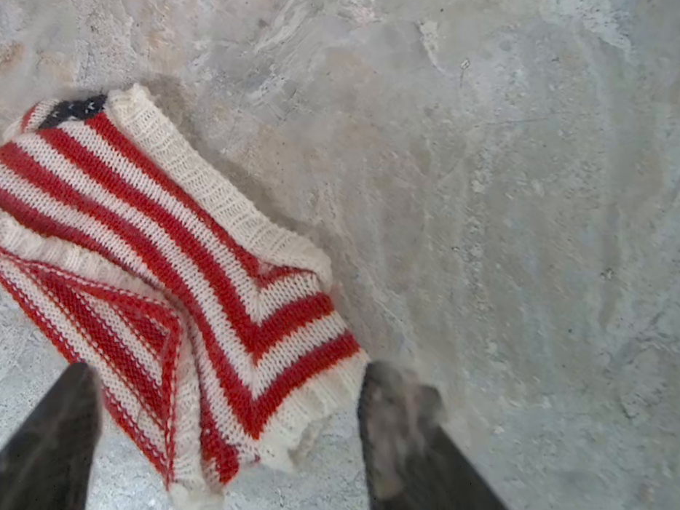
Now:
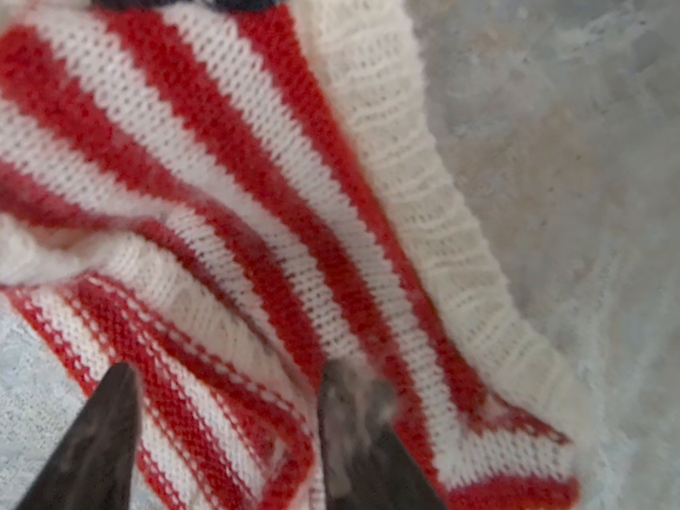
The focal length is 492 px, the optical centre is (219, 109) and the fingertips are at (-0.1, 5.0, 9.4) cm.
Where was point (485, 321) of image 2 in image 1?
[252, 230]
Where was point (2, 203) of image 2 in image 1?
[4, 207]
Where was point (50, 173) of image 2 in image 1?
[22, 193]
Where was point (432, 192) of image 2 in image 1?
[202, 174]
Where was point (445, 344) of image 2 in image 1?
[237, 248]
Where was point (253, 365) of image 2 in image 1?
[140, 290]
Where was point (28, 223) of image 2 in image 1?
[15, 217]
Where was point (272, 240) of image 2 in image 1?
[133, 219]
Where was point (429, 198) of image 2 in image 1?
[200, 177]
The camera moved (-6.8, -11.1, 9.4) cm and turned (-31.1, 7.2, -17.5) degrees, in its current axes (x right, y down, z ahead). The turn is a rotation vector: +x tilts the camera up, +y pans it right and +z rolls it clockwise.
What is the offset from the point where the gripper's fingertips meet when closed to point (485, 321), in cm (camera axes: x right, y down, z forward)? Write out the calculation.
In image 1: (252, 230)
Lens distortion: small
With the camera's turn undone = (252, 230) rotated by (31.1, -7.2, 17.5) degrees = (193, -46)
Disparity in y = -46 − 321 = -367 px
Pixels from centre = -46 − 109 = -155 px
Depth = (focal length × move down − pixels from centre × move ahead) ÷ disparity = (492 × (-11.1) − (-155) × 9.4) ÷ (-367) = (-5461.2 − (-1457)) ÷ (-367) = -4004.2 ÷ (-367) = 10.9 cm
Right of the camera ≈ 5.9 cm
Down from the camera ≈ 4.4 cm
From the fingertips = (right, down, depth) − fingertips = (5.9, 4.4, 10.9) − (-0.1, 5.0, 9.4) = (6.0, -0.6, 1.5) cm
Would closing now pinch that exact spot? no
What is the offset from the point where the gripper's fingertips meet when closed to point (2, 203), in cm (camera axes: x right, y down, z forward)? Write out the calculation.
In image 1: (4, 207)
Lens distortion: small
With the camera's turn undone = (4, 207) rotated by (31.1, -7.2, 17.5) degrees = (-75, -162)
Disparity in y = -162 − 203 = -365 px
Pixels from centre = -162 − 109 = -271 px
Depth = (focal length × move down − pixels from centre × move ahead) ÷ disparity = (492 × (-11.1) − (-271) × 9.4) ÷ (-365) = (-5461.2 − (-2547.4)) ÷ (-365) = -2913.8 ÷ (-365) = 8.0 cm
Right of the camera = (x − centre x) × depth ÷ focal length = (2 − 219) × 8.0 ÷ 492 = -3.5 cm
Down from the camera = (y − centre y) × depth ÷ focal length = (203 − 109) × 8.0 ÷ 492 = 1.5 cm
From the fingertips = (right, down, depth) − fingertips = (-3.5, 1.5, 8.0) − (-0.1, 5.0, 9.4) = (-3.4, -3.5, -1.4) cm
Would closing now pinch that exact spot? no
